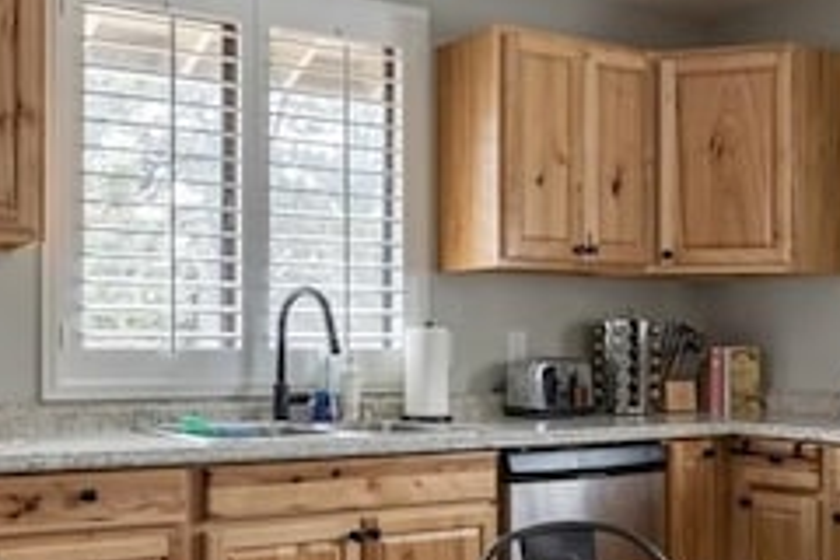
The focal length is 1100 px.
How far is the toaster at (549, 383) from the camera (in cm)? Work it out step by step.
Endpoints: (504, 386), (594, 386)
True size ≈ 32.6 cm
Apparent size = 594 - 504 = 90 px
Depth = focal length * true size / apparent size = 1100 * 32.6 / 90 = 398.4 cm
